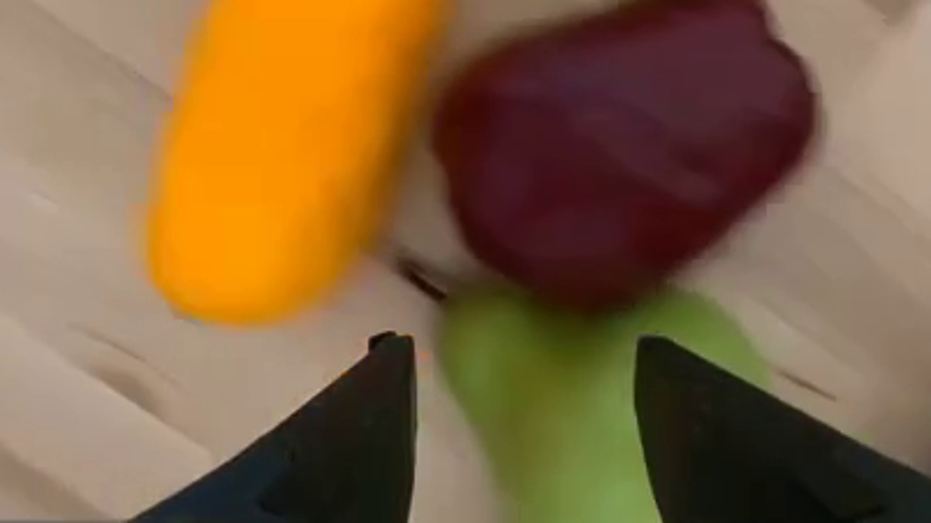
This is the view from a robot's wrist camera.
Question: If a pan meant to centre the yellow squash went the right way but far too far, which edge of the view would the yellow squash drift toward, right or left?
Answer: right

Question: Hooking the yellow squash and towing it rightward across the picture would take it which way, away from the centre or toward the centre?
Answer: toward the centre

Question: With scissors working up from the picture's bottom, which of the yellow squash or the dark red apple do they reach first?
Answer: the dark red apple

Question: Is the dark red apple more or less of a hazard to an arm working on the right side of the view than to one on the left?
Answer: more

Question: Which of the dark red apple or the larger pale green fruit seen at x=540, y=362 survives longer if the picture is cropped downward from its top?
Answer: the larger pale green fruit

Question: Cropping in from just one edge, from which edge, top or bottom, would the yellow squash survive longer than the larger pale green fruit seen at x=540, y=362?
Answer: bottom

